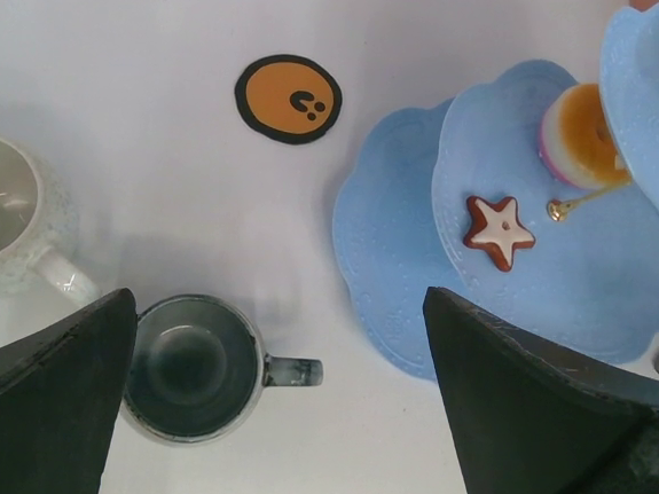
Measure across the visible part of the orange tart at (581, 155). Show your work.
Physical span ~ 6.3 cm
Endpoints: (560, 95), (594, 189)
Span in the image = sqrt((594 - 560)**2 + (189 - 95)**2) = 100 px
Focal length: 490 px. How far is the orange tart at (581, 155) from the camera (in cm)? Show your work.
Depth = focal length * physical span / span in the image = 490 * 6.3 / 100 = 30.9 cm
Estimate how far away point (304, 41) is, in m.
0.428
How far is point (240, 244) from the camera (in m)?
0.376
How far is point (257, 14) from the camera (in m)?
0.424
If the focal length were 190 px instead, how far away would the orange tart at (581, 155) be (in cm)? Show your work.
Depth = focal length * physical span / span in the image = 190 * 6.3 / 100 = 12.0 cm
